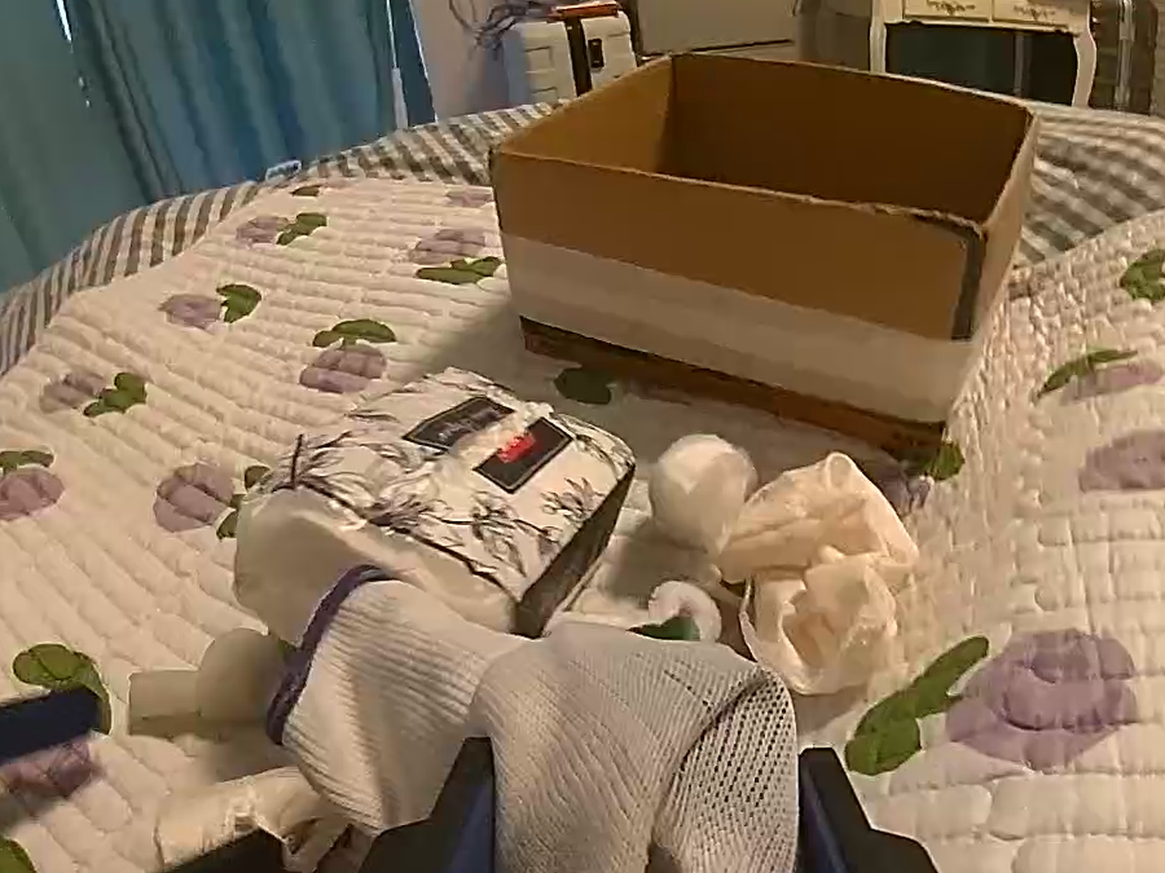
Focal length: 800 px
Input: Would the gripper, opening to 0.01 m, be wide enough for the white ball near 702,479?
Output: no
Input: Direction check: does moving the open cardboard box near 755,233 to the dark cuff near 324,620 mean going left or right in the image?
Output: left
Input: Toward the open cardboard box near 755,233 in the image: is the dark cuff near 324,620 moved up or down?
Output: up
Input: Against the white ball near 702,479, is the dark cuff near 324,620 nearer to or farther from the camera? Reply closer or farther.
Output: closer
